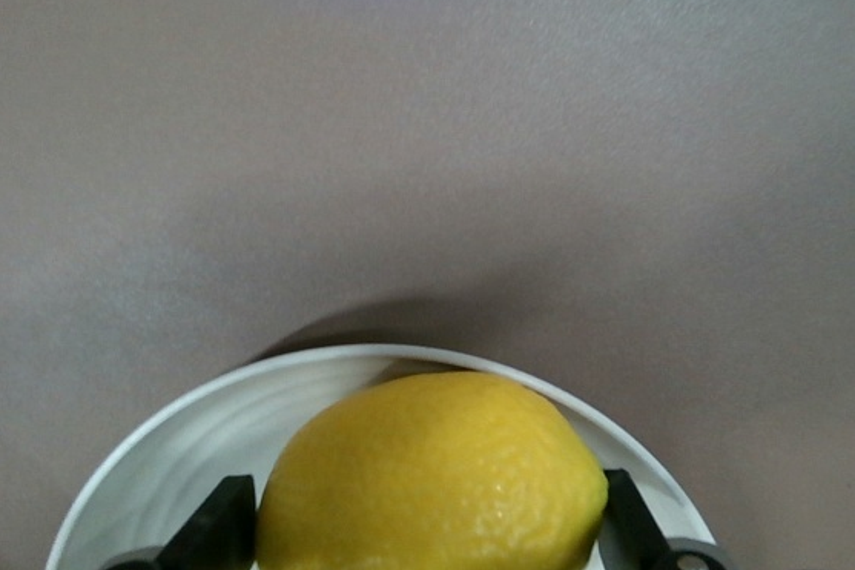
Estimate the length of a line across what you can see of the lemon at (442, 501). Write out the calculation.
Actual size ≈ 7.7 cm
Endpoints: (261, 501), (605, 501)
Size in the image = 605 - 261 = 344 px
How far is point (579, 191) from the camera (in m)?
0.160
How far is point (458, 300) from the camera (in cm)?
16.7
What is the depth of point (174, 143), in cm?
16.2
